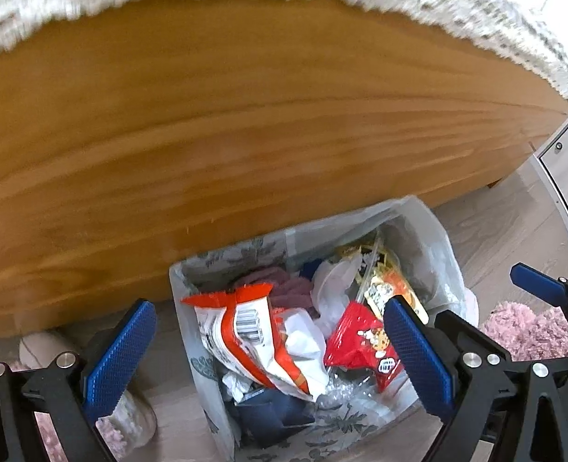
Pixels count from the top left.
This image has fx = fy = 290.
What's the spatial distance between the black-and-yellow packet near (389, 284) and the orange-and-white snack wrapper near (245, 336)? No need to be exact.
18 cm

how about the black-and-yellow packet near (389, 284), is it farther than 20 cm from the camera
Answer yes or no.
yes

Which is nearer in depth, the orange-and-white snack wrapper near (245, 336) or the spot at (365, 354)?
the orange-and-white snack wrapper near (245, 336)

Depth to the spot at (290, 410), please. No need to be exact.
23 cm

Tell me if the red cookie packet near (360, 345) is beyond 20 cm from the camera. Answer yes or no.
yes

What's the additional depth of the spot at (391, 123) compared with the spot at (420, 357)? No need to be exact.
9 cm

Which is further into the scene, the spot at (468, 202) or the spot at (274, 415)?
the spot at (468, 202)

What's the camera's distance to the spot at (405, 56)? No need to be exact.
12 cm

